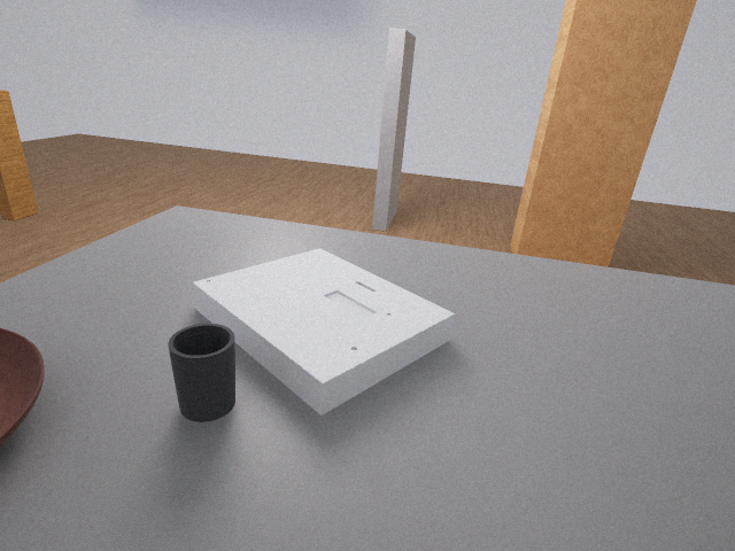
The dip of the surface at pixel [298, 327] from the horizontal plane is 0°.
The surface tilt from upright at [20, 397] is 65°.
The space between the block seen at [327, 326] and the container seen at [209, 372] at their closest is 3.6cm.
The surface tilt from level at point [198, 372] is 88°.
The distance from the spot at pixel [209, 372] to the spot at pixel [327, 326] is 11.9cm.
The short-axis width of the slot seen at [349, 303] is 1.9cm.
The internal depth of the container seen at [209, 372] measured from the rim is 5.0cm.
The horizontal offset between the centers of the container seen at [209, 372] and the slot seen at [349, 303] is 15.6cm.
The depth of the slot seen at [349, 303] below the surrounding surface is 0.3cm.
